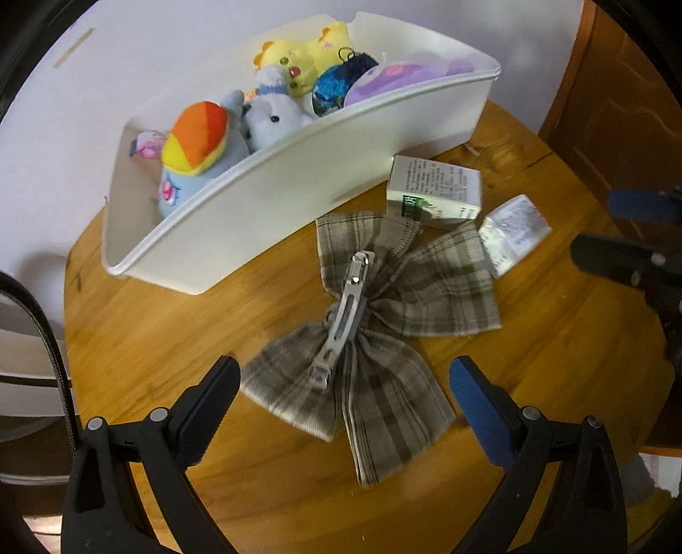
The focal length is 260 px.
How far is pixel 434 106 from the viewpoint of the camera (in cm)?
13.5

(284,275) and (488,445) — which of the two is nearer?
(488,445)

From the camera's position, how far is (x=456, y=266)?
0.159m

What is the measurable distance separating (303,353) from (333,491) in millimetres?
102

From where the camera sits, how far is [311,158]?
0.133 meters

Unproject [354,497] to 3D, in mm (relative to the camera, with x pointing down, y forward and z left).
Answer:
(142, 133, -9)

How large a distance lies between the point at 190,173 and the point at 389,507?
248 millimetres

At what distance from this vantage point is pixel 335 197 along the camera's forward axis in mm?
180

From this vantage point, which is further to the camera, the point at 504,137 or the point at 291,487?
the point at 504,137

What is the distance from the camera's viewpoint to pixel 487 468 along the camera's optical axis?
0.129m

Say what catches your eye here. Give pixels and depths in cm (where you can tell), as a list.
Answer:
- purple toy [405, 75]: 14.4 cm
- wood table [149, 341]: 17.6 cm
- bow [375, 315]: 15.3 cm
- white bin [273, 200]: 14.7 cm
- yellow toy [307, 56]
- pale blue toy [273, 113]: 16.4 cm

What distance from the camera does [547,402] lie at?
12.9cm

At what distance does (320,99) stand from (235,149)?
0.410 ft

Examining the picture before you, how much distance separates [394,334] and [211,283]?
0.442ft

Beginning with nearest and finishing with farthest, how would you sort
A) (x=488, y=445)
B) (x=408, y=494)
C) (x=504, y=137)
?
(x=488, y=445)
(x=408, y=494)
(x=504, y=137)

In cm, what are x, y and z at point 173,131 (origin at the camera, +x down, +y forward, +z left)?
(-9.6, 11.7, 10.4)

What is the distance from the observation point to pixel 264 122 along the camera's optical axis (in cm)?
15.9

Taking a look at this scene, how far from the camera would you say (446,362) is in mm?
148
